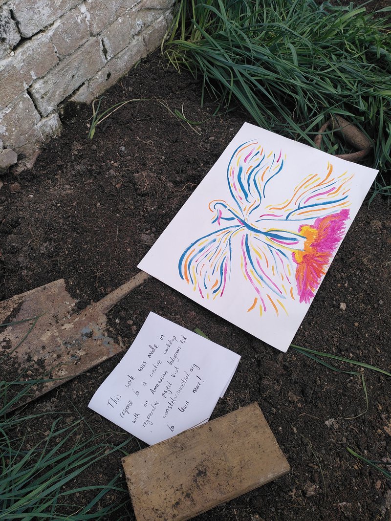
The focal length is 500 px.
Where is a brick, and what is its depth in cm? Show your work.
Location: (67, 76)
Edges: (35, 104), (101, 46)
Size in the image = √((101 − 35)² + (104 − 46)²) = 88 px
Physical size ≈ 17.3 cm
Depth = focal length × physical size ÷ size in the image = 500 × 17.3 ÷ 88 = 98.3 cm
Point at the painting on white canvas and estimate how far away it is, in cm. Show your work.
Location: (262, 231)
Edges: (199, 302), (328, 154)
Size in the image = √((328 − 199)² + (302 − 154)²) = 196 px
Physical size ≈ 37.2 cm
Depth = focal length × physical size ÷ size in the image = 500 × 37.2 ÷ 196 = 94.9 cm
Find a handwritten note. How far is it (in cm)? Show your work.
Location: (165, 381)
Edges: (104, 417), (225, 348)
Size in the image = √((225 − 104)² + (417 − 348)²) = 139 px
Physical size ≈ 23.0 cm
Depth = focal length × physical size ÷ size in the image = 500 × 23.0 ÷ 139 = 82.7 cm
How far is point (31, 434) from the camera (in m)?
0.789
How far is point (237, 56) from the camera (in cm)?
106.1
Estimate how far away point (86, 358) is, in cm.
83.2
